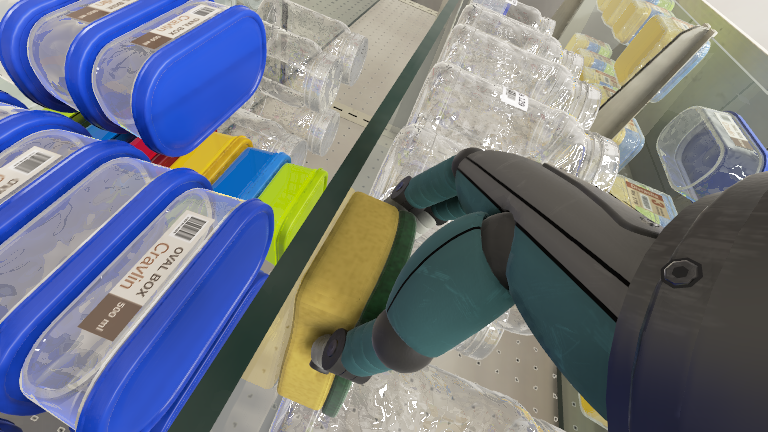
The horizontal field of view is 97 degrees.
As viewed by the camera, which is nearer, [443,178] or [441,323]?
[441,323]

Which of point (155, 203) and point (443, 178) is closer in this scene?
point (443, 178)

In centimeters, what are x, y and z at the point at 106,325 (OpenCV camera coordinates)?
(-14.7, 5.8, 18.1)

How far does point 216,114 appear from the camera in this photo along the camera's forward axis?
0.342 metres

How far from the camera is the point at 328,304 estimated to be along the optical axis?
110 millimetres

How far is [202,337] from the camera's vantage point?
244 millimetres

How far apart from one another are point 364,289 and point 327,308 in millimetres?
13

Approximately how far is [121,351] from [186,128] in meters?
0.205

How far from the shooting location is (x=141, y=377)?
183 millimetres

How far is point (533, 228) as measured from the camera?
0.069m

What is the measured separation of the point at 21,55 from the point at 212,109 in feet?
0.438

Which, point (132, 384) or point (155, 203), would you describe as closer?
point (132, 384)

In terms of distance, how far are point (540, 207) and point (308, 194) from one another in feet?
0.975

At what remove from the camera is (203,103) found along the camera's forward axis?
1.035ft

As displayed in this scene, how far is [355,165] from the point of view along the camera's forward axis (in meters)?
0.141

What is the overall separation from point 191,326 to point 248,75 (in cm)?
26.8

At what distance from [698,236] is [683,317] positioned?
0.035 ft

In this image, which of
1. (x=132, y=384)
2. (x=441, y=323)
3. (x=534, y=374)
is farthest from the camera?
(x=534, y=374)

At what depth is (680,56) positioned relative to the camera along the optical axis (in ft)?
1.851

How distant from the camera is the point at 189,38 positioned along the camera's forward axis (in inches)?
10.79

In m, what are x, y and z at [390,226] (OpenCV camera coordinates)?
(0.003, 0.004, 0.138)

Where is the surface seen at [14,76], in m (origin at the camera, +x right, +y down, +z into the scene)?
(-0.290, -0.109, 0.268)

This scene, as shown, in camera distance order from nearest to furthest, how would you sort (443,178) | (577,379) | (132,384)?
(577,379)
(443,178)
(132,384)
